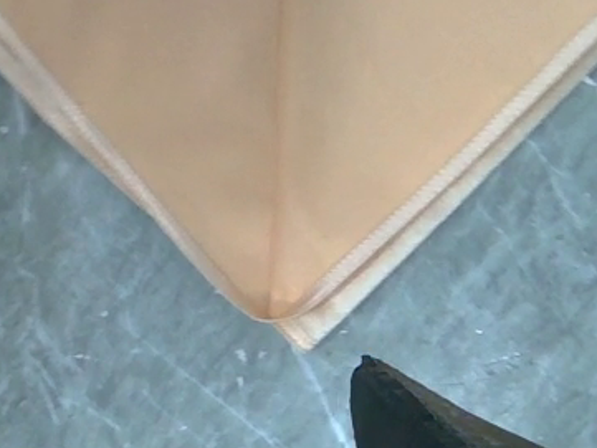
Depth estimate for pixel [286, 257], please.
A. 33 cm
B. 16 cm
A
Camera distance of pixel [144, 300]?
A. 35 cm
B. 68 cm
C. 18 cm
A
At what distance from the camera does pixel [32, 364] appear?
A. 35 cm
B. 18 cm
A
